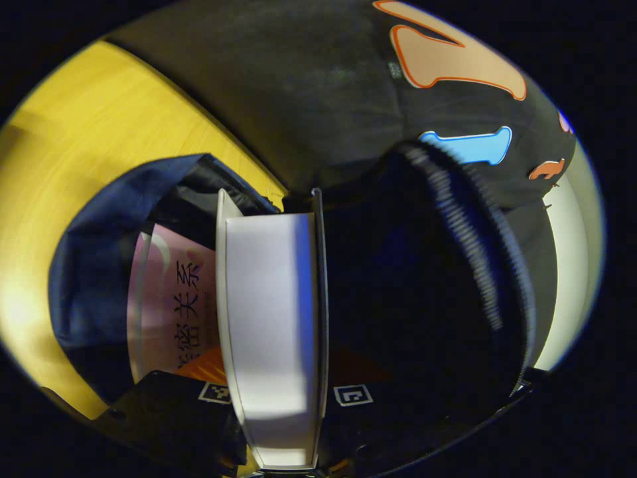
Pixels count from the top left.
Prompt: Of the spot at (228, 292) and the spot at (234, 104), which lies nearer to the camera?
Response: the spot at (228, 292)

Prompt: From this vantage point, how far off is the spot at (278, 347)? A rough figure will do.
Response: 6cm

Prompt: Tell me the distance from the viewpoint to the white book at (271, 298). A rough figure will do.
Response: 6cm

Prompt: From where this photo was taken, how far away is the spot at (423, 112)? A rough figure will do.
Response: 27cm

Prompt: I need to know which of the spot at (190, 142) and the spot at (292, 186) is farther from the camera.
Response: the spot at (292, 186)

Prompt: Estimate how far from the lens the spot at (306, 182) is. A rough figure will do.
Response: 50cm

